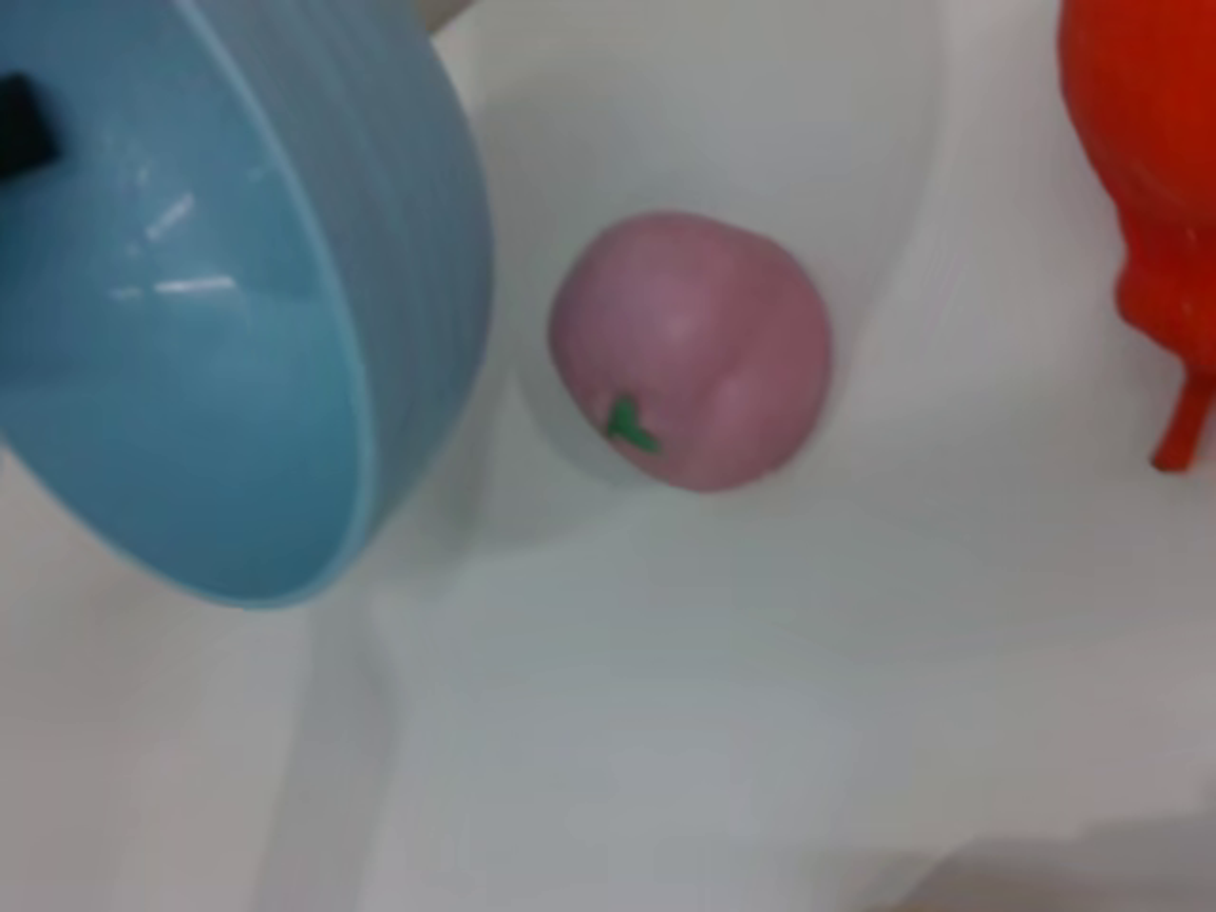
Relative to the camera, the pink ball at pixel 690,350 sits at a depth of 236 mm.
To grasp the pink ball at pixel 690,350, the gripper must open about 64 mm.
